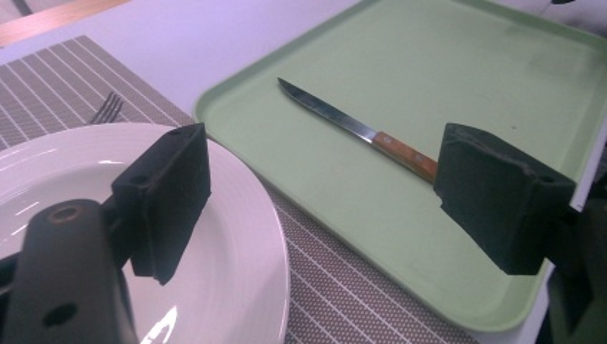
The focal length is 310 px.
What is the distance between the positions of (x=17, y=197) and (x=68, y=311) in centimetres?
18.3

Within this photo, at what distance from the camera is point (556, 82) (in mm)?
307

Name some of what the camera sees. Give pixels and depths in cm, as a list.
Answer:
- knife handle (405, 154): 22.8 cm

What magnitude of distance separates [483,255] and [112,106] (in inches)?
12.01

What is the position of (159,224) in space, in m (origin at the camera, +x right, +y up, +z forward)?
(-0.035, -0.013, 0.076)

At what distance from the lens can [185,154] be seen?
0.089 meters

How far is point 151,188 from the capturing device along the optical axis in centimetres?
7.2

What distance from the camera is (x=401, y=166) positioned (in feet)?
0.764

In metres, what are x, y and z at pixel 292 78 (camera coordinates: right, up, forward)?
(-0.010, 0.089, 0.293)

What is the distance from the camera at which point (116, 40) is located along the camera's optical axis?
32.6cm

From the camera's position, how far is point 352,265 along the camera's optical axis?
0.188 meters

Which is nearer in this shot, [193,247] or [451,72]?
[193,247]

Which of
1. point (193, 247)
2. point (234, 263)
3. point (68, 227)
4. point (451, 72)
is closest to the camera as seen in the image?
point (68, 227)

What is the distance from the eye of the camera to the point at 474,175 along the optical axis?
3.42 inches

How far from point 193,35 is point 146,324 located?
293mm

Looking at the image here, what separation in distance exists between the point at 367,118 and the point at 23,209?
0.242m

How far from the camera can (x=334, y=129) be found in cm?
25.4

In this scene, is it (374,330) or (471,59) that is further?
(471,59)
